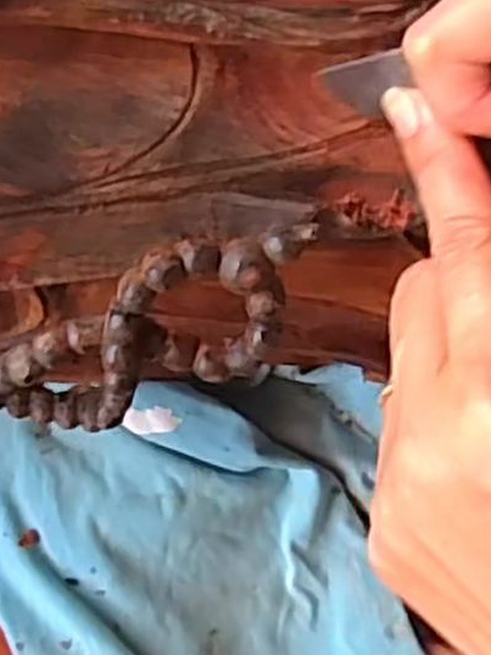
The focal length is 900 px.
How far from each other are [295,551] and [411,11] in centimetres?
26.7

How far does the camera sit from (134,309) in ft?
0.72

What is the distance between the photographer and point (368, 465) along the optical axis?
41.2 centimetres

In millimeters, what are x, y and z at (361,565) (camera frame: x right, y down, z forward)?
(49, 102, 420)

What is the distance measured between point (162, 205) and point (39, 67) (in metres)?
0.05

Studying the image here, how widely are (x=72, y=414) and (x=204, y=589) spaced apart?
7.12 inches

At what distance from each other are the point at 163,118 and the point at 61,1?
3.8cm

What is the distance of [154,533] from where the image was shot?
393mm

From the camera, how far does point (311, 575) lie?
16.81 inches

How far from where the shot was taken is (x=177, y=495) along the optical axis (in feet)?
1.28

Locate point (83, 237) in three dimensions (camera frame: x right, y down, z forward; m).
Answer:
(-0.041, -0.023, 0.223)

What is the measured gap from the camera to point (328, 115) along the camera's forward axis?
0.775 ft

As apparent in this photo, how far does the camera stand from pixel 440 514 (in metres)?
0.19

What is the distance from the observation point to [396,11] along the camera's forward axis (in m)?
0.22

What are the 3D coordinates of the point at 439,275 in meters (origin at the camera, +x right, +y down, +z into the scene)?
(0.043, -0.012, 0.209)

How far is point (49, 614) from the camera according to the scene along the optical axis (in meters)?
0.39
